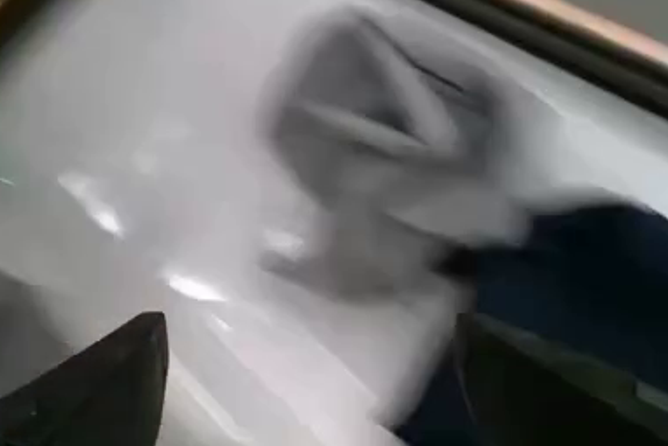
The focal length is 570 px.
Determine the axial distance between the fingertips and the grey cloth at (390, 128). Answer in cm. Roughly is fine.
22
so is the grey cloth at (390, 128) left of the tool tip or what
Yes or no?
no
